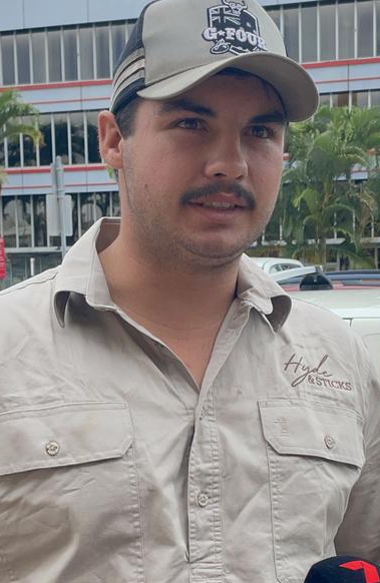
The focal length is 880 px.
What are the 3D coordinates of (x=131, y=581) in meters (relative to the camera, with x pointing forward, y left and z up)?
(1.42, 0.09, -0.47)

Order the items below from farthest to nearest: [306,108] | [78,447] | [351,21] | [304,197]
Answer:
[351,21]
[304,197]
[306,108]
[78,447]

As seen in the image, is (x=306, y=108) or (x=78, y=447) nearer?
(x=78, y=447)

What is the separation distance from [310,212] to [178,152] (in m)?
28.8

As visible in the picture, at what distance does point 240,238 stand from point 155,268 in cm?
17

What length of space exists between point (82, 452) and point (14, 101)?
3219 cm

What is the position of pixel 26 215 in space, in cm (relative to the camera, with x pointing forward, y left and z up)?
(4252, 777, 360)

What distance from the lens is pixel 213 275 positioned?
1.69 meters

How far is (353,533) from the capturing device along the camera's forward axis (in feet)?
5.95

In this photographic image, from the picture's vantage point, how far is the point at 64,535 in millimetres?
1412

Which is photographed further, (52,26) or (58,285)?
(52,26)

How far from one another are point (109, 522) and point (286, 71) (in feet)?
2.85

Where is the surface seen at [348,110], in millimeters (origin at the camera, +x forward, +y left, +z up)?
(30242, -5428, 6198)

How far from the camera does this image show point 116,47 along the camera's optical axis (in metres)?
39.1

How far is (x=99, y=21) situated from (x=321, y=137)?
49.9 ft

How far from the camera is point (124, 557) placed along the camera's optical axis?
1.42m

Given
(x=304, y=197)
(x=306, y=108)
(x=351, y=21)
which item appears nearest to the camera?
(x=306, y=108)

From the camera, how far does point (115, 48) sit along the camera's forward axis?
39.3m

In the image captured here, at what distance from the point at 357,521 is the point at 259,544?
0.38 m

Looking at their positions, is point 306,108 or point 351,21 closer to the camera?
point 306,108

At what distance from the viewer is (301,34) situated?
37756 millimetres

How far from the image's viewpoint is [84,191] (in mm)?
40644

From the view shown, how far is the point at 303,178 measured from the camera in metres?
30.0
